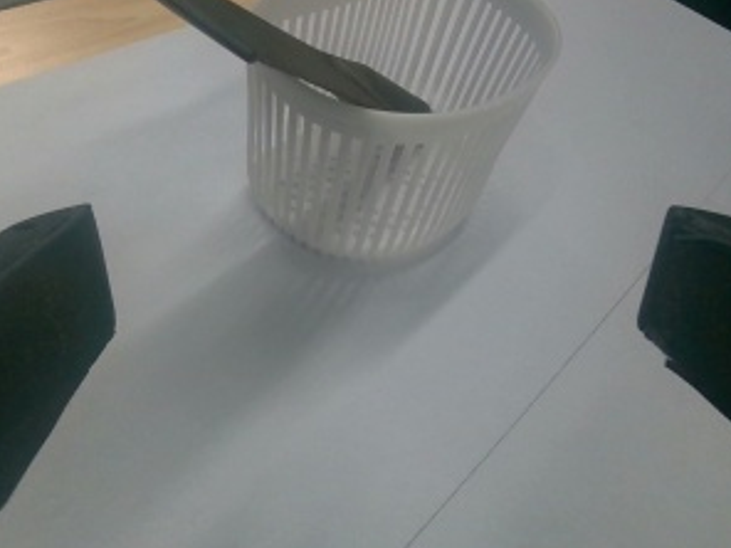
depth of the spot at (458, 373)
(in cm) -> 23
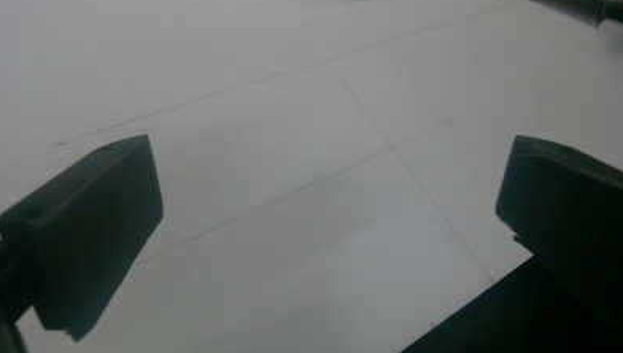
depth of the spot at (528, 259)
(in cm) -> 22
